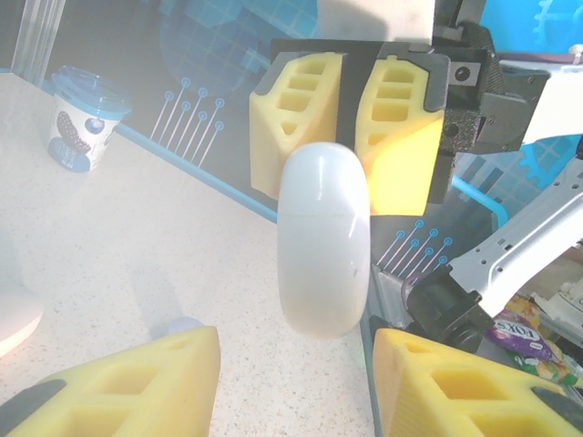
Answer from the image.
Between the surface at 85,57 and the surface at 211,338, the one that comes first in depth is the surface at 211,338.
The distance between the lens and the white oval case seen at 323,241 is 3.1 inches.
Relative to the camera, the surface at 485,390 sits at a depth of 2.5 inches.
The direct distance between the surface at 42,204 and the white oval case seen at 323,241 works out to 16.3 inches.
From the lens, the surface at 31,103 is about 22.0 inches away.
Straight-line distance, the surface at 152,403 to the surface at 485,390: 2.3 inches.
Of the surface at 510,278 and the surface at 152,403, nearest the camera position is the surface at 152,403.
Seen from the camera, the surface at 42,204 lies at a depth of 15.1 inches.
